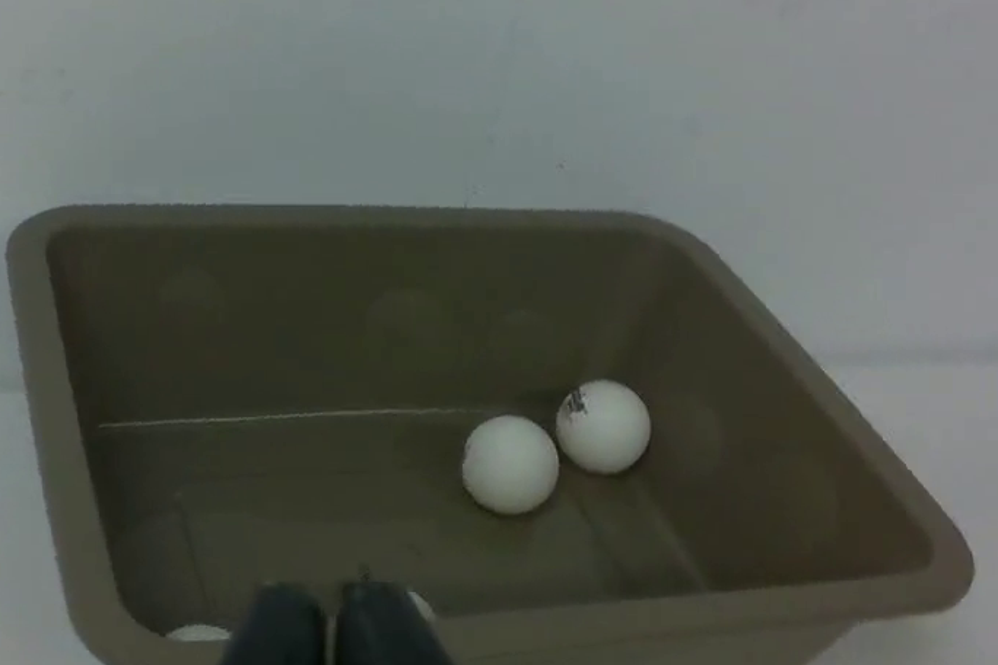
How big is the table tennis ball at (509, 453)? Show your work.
Actual size ≈ 4.1 cm
Edge pixels: (509, 416), (509, 514)
Size in the image = 514 - 416 = 98 px
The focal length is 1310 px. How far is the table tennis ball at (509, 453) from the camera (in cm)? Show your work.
Depth = focal length · actual size / size in the image = 1310 · 4.1 / 98 = 54.8 cm
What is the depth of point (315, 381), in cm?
55.6
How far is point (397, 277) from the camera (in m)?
0.54
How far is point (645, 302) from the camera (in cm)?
58.6
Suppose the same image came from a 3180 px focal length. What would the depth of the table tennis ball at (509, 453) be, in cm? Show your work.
Depth = focal length · actual size / size in the image = 3180 · 4.1 / 98 = 133.0 cm
